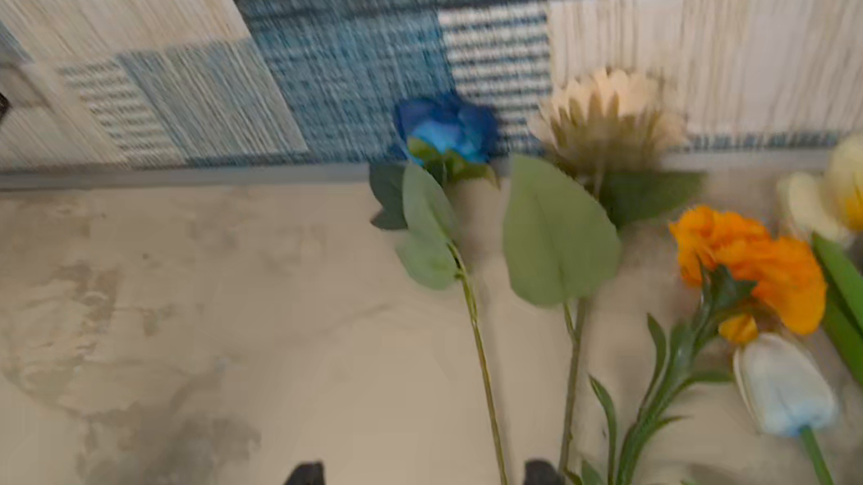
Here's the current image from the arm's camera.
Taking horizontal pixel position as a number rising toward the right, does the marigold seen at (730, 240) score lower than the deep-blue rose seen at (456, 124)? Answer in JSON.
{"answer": "no"}
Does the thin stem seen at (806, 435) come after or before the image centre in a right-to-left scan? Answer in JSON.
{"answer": "before"}
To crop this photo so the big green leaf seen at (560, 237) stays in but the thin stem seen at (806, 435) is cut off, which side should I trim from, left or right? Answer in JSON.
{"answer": "right"}
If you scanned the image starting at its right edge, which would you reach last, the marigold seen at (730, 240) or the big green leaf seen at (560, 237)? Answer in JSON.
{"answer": "the big green leaf"}
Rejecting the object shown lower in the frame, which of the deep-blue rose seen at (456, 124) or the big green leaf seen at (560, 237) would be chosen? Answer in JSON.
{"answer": "the deep-blue rose"}
